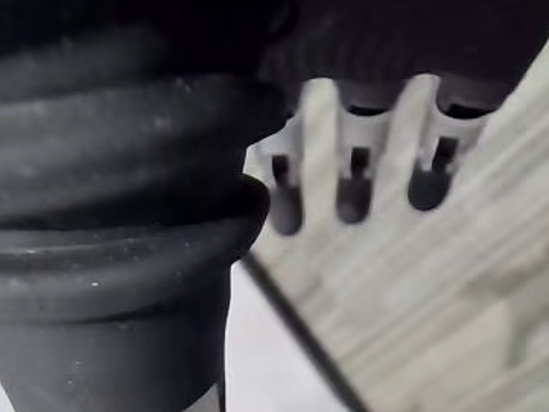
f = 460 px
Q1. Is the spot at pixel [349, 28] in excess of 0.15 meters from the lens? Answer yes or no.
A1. No.

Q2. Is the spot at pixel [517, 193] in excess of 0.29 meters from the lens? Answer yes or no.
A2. Yes.

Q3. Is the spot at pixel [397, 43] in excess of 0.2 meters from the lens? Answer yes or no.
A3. No.

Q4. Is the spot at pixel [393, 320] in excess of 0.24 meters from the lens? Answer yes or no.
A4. Yes.

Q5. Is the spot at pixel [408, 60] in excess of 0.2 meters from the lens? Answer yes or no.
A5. No.

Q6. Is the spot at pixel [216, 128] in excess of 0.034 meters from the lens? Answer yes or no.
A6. Yes.

